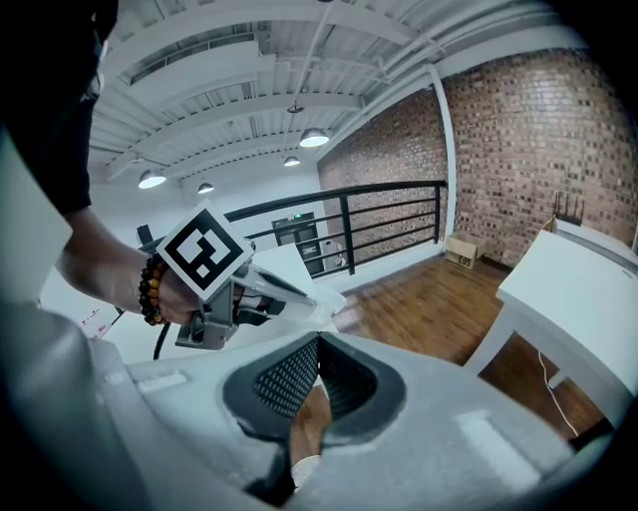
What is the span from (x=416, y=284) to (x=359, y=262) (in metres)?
0.670

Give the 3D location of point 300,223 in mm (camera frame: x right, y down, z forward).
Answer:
(-167, -300, 1325)

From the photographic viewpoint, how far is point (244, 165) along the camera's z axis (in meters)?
4.712

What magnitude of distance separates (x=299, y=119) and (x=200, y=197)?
436.5 cm

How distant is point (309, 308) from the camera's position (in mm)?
205

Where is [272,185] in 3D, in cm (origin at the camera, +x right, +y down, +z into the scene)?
(-176.8, -271.1, 527.3)

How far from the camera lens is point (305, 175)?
551.8 centimetres

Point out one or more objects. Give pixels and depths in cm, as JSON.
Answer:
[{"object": "tissue", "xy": [326, 304], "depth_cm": 22.6}]

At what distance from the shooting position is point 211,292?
118 mm

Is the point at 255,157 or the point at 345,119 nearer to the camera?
the point at 345,119

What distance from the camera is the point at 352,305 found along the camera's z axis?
136.4cm

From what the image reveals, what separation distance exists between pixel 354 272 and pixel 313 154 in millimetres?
5710

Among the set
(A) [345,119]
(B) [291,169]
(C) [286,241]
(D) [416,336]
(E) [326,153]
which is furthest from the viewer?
(C) [286,241]

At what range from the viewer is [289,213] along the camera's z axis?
6.012 meters

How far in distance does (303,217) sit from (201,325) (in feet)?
20.837

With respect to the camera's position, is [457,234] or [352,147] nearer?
[457,234]

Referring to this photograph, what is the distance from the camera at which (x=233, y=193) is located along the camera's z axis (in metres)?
4.924

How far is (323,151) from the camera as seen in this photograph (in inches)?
182.09
